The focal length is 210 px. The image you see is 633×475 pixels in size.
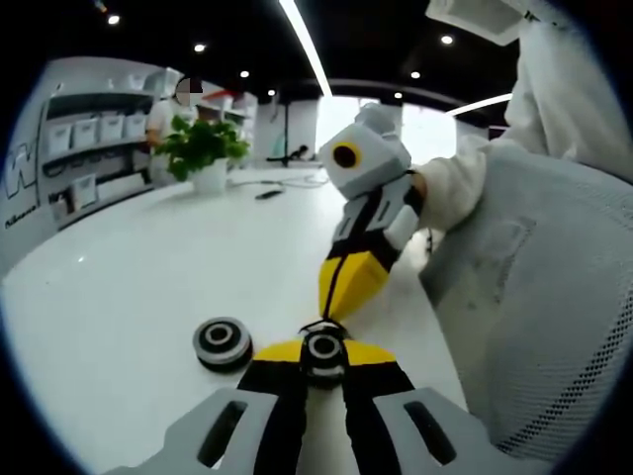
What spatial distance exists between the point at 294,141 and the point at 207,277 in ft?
17.320

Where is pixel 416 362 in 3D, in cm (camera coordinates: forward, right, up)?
(12.6, 7.0, -8.8)

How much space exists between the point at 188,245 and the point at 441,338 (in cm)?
35.1

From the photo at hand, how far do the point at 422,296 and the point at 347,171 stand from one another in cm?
14.9

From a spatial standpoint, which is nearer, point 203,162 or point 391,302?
point 391,302

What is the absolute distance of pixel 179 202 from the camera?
57.5cm

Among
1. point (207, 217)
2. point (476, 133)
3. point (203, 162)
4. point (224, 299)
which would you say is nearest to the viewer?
point (224, 299)

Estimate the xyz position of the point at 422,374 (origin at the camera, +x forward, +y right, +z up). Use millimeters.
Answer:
(115, 72, -93)

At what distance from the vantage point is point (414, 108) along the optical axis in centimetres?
414.5

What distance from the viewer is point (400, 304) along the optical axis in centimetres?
19.1

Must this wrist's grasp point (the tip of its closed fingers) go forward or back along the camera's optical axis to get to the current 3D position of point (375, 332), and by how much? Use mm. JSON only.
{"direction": "forward", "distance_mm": 43}

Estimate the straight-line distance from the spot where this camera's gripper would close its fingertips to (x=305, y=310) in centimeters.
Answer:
6.8

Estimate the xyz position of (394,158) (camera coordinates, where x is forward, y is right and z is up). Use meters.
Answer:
(0.158, 0.060, 0.070)

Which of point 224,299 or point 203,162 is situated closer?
point 224,299

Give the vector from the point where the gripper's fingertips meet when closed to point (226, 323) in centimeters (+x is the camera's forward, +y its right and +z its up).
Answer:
(1.8, -7.2, 0.1)

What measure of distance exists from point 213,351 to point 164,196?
2.852 ft

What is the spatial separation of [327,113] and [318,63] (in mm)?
1977

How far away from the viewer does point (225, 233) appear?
34.0 cm

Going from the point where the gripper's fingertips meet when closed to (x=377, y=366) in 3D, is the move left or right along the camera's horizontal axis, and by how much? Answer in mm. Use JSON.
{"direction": "right", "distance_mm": 20}

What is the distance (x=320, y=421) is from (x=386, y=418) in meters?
0.068

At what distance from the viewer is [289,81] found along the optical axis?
3.828 meters

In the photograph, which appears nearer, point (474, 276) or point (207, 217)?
point (474, 276)

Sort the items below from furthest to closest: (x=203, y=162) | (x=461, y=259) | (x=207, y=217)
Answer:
(x=203, y=162) > (x=207, y=217) > (x=461, y=259)

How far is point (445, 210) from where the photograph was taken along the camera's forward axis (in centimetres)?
20.4

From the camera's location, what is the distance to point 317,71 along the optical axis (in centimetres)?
289.0

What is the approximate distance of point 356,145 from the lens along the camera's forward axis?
0.536 ft

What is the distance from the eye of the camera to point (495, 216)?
174 mm
